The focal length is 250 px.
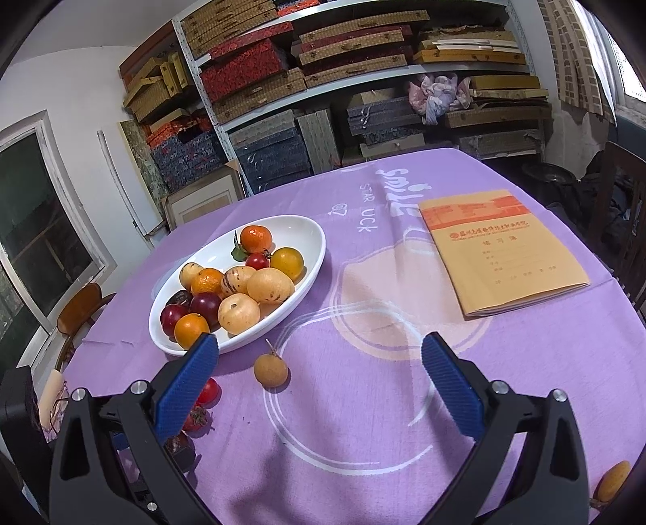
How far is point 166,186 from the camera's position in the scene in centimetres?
149.8

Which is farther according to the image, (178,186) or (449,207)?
(178,186)

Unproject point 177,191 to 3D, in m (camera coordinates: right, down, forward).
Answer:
(-0.942, -0.497, 1.405)

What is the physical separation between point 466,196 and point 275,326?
31.1cm

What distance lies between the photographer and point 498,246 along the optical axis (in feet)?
0.697

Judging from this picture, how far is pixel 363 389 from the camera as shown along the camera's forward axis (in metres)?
0.161

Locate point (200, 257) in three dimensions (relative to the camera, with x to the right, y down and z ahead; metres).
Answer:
(-0.197, -0.015, 0.380)

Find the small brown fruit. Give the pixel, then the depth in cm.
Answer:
[271,370], 17.7 cm

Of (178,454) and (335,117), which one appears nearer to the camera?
(178,454)

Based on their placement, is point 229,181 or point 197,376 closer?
point 197,376

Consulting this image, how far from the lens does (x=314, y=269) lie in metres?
0.234

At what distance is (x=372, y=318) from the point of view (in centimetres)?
21.0

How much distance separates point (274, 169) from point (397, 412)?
4.579 feet

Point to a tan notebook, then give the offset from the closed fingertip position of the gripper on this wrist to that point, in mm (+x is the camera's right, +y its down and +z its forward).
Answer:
(509, 259), offset (187, -44, 63)

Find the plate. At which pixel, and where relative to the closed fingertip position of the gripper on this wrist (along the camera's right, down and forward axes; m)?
(268,324), offset (-0.045, 0.014, 0.076)

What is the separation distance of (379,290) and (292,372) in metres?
0.111

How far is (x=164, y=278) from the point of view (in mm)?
456

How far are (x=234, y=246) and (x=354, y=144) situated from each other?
46.65 inches

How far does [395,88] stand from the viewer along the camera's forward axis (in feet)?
3.493

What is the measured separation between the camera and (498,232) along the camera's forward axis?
0.757 feet
